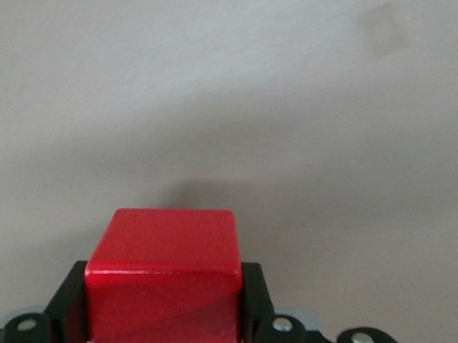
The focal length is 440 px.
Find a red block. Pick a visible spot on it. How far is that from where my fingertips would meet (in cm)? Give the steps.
Where the fingertips would meet: pixel (166, 284), depth ≈ 16.4 cm
Red block: pixel (163, 281), depth ≈ 13.5 cm
Forward = object depth − fingertip depth = 13.5 − 16.4 = -2.9 cm
Right of the fingertips ≈ 0.1 cm
Down from the fingertips ≈ -1.2 cm
Distance = √(forward² + right² + down²) = √((-2.9)² + 0.1² + (-1.2)²) = 3.1 cm
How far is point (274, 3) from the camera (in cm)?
25.7
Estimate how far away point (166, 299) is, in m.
0.136
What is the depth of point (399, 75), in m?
0.259
